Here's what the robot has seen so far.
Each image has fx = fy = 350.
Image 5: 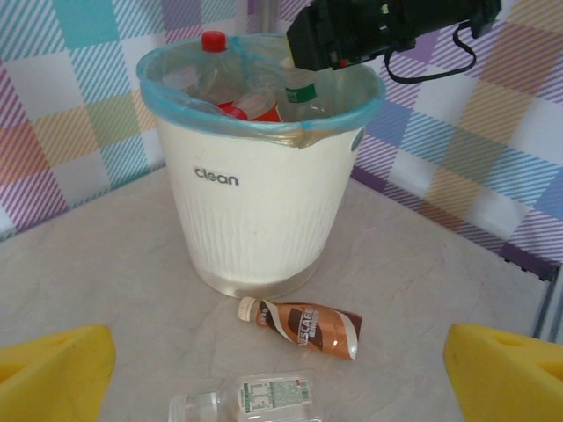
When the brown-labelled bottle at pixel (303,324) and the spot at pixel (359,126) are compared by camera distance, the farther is the brown-labelled bottle at pixel (303,324).
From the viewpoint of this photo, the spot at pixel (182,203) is 42 cm away.
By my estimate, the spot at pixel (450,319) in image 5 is 51 cm from the camera.
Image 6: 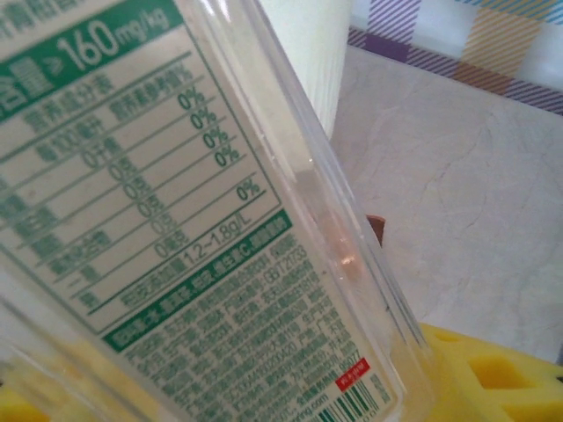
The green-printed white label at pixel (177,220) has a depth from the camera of 5 cm.
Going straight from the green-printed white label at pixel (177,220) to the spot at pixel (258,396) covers 4 cm.
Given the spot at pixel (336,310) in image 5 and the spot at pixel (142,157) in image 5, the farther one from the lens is the spot at pixel (142,157) in image 5.
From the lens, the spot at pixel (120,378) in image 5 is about 42 cm away.
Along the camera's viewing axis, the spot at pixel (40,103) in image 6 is 5 cm out.
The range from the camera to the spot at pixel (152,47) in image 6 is 5 cm.
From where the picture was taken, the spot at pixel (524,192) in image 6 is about 41 cm away.
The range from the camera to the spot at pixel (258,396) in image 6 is 6 cm.
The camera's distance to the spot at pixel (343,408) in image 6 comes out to 7 cm.
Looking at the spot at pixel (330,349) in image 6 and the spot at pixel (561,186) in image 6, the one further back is the spot at pixel (561,186) in image 6.
